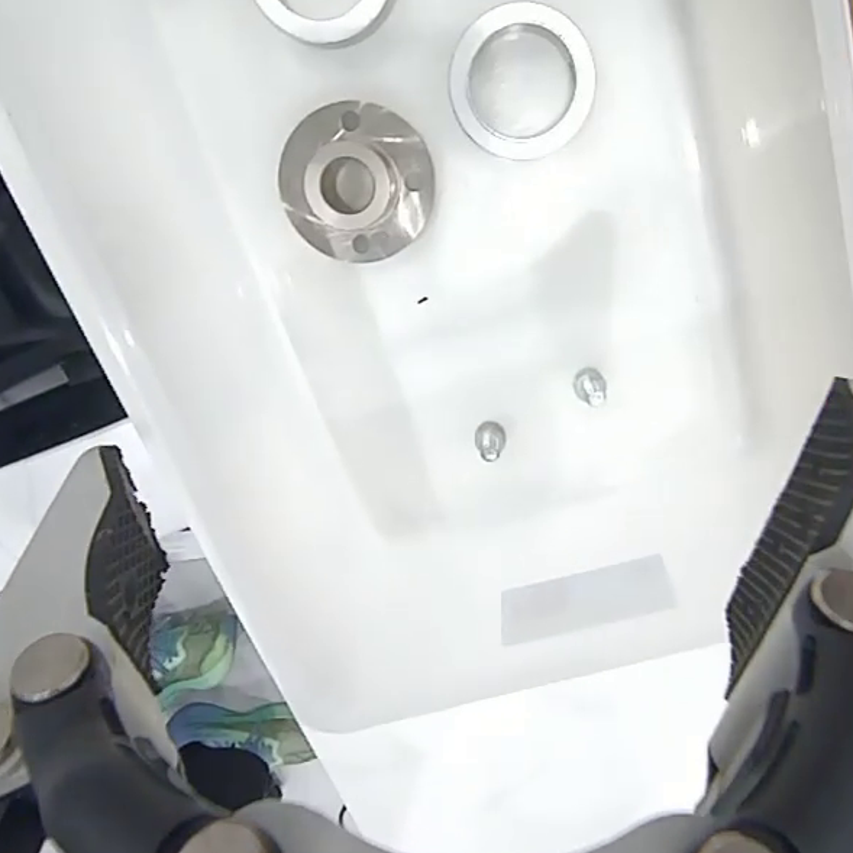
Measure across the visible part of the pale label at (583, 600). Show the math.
True size ~ 6.0 cm
Endpoints: (501, 620), (669, 580)
Size in pixels = sqrt((669 - 501)**2 + (620 - 580)**2) = 173 px
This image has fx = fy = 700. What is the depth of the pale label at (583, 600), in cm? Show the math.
Distance = focal length * true size / size in pixels = 700 * 6.0 / 173 = 24.3 cm
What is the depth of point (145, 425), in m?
0.191
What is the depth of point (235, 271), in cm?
27.0
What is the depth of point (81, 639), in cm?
8.3
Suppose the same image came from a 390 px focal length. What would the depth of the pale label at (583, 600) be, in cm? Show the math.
Distance = focal length * true size / size in pixels = 390 * 6.0 / 173 = 13.5 cm
